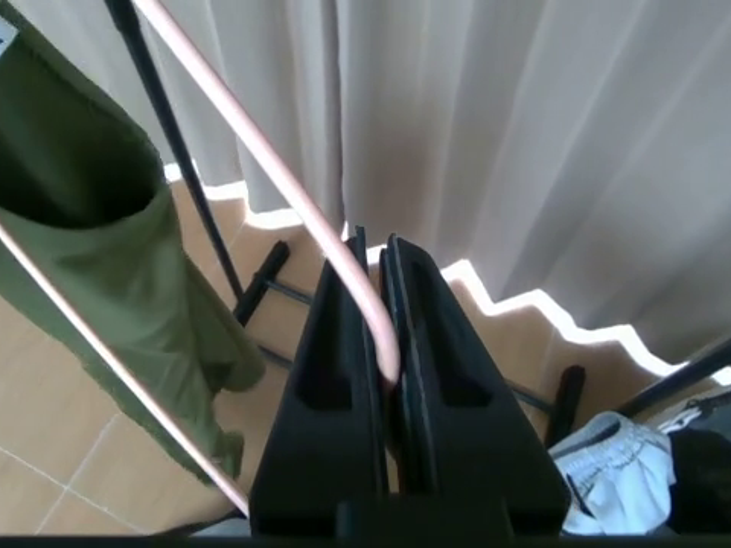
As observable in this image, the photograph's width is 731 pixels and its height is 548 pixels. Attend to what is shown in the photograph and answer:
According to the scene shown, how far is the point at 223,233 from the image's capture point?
1.16 metres

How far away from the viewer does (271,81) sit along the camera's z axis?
2.689 feet

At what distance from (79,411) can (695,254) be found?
116.4cm

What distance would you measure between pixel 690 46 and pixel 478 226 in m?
0.51

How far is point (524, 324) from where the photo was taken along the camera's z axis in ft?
3.60

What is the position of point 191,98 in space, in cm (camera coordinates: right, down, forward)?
(-33.5, -33.8, 93.7)

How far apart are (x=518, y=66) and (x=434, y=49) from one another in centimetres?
11.6

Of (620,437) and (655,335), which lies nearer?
(620,437)

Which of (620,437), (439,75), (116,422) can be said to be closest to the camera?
(620,437)

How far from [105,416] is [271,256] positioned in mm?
477

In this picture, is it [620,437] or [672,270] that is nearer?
[620,437]

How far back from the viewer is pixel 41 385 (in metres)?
0.99

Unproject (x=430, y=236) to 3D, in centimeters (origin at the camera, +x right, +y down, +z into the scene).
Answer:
(13.8, -8.0, 107.4)

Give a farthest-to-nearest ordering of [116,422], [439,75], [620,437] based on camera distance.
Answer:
[116,422], [439,75], [620,437]

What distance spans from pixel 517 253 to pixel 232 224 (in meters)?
0.65

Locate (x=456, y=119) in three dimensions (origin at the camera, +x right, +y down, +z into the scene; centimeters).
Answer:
(13.7, -23.4, 76.2)

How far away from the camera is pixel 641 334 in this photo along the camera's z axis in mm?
1018

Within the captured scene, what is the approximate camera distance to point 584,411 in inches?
40.70

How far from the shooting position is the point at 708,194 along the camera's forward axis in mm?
723

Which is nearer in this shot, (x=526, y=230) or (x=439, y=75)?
(x=439, y=75)

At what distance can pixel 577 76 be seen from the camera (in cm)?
67.4

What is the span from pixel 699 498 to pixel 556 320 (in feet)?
1.33

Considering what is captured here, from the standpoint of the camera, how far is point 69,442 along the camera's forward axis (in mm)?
944
